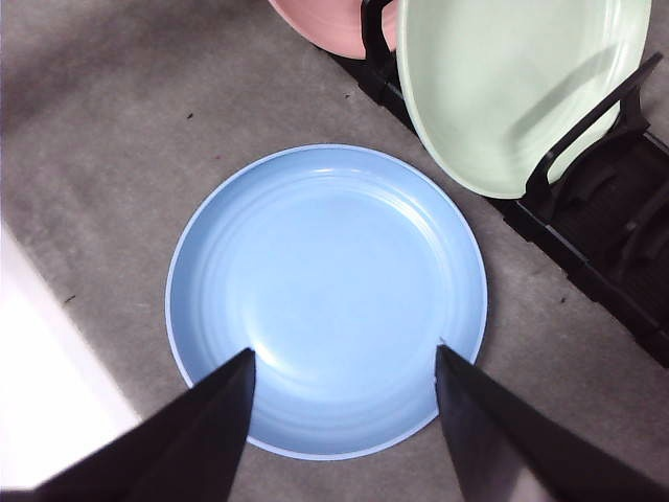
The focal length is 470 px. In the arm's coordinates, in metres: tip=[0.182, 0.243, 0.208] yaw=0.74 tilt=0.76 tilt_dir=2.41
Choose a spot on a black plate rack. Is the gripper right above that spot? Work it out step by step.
Black plate rack: pixel (600, 220)
Where the gripper would land: (366, 408)
Error right in the image ≈ 0.158 m
Error up in the image ≈ 0.123 m
Image right, in the arm's axes = (cos(yaw), sin(yaw)) = (cos(0.74), sin(0.74)) = (0.738, 0.674)
Image up, in the arm's axes = (-sin(yaw), cos(yaw)) = (-0.674, 0.738)
Move = error right · image right + error up · image up = 0.158 · (0.738, 0.674) + 0.123 · (-0.674, 0.738) = (0.034, 0.197) m
New position = tip + move = (0.182, 0.243) + (0.034, 0.197) = (0.216, 0.440) m
Length of the move = √(0.034² + 0.197²) = 0.200 m
Lined up (within 0.02 m)? 0.200 ≥ 0.02, so no
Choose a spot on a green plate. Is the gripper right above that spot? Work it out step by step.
Green plate: pixel (500, 75)
Where the gripper would land: (366, 408)
Error right in the image ≈ 0.089 m
Error up in the image ≈ 0.199 m
Image right, in the arm's axes = (cos(yaw), sin(yaw)) = (cos(0.74), sin(0.74)) = (0.738, 0.674)
Image up, in the arm's axes = (-sin(yaw), cos(yaw)) = (-0.674, 0.738)
Move = error right · image right + error up · image up = 0.089 · (0.738, 0.674) + 0.199 · (-0.674, 0.738) = (-0.068, 0.207) m
New position = tip + move = (0.182, 0.243) + (-0.068, 0.207) = (0.114, 0.450) m
Length of the move = √((-0.068)² + 0.207²) = 0.218 m
Lined up (within 0.02 m)? 0.218 ≥ 0.02, so no
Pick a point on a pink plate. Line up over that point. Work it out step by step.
Pink plate: pixel (328, 23)
Where the gripper would land: (366, 408)
Error right in the image ≈ -0.024 m
Error up in the image ≈ 0.263 m
Image right, in the arm's axes = (cos(yaw), sin(yaw)) = (cos(0.74), sin(0.74)) = (0.738, 0.674)
Image up, in the arm's axes = (-sin(yaw), cos(yaw)) = (-0.674, 0.738)
Move = error right · image right + error up · image up = -0.024 · (0.738, 0.674) + 0.263 · (-0.674, 0.738) = (-0.195, 0.178) m
New position = tip + move = (0.182, 0.243) + (-0.195, 0.178) = (-0.013, 0.421) m
Length of the move = √((-0.195)² + 0.178²) = 0.264 m
Lined up to begin with (within 0.02 m)? 0.264 ≥ 0.02, so no
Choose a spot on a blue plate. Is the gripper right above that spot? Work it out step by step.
Blue plate: pixel (328, 260)
Where the gripper would land: (366, 408)
Error right in the image ≈ -0.025 m
Error up in the image ≈ 0.096 m
Image right, in the arm's axes = (cos(yaw), sin(yaw)) = (cos(0.74), sin(0.74)) = (0.738, 0.674)
Image up, in the arm's axes = (-sin(yaw), cos(yaw)) = (-0.674, 0.738)
Move = error right · image right + error up · image up = -0.025 · (0.738, 0.674) + 0.096 · (-0.674, 0.738) = (-0.083, 0.054) m
New position = tip + move = (0.182, 0.243) + (-0.083, 0.054) = (0.099, 0.297) m
Length of the move = √((-0.083)² + 0.054²) = 0.099 m
Lined up (within 0.02 m)? 0.099 ≥ 0.02, so no
